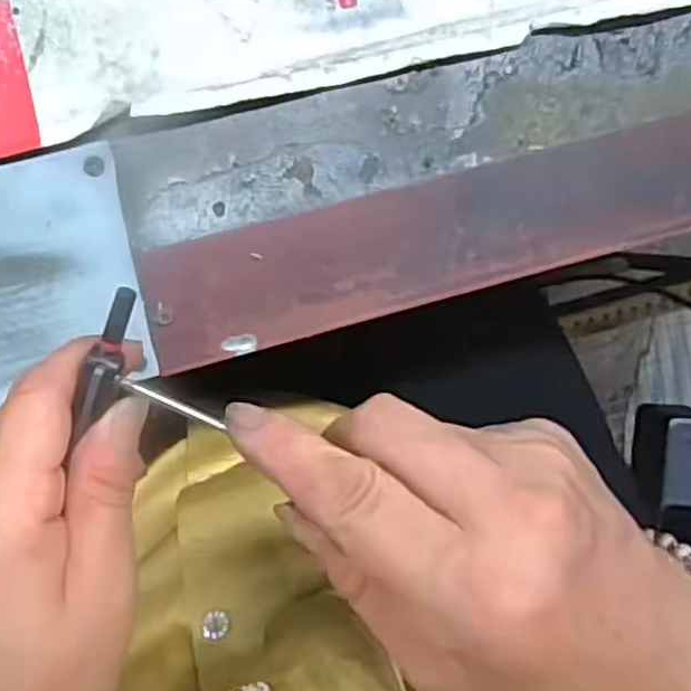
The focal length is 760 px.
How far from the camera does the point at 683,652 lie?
22.9 cm

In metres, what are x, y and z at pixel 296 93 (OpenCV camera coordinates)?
(-0.020, -0.101, 0.291)

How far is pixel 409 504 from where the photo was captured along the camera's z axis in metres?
0.20

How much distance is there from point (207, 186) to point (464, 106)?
0.11m

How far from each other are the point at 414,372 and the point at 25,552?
258 millimetres

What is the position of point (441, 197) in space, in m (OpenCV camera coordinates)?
(0.037, -0.062, 0.311)

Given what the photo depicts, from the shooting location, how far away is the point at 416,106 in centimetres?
30.4

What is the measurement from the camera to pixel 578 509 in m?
0.20

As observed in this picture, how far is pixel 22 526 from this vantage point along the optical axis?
0.20 meters

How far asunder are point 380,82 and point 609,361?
1.587 ft

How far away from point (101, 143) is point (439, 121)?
0.14 meters

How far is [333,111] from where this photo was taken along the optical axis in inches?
11.69

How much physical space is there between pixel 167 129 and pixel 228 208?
40 millimetres

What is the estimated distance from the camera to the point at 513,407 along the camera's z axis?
43.4 cm

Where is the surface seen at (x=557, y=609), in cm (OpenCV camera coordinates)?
(4.7, 6.0, 19.2)

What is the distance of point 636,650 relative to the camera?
214 millimetres

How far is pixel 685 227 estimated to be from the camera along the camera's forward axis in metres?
0.33
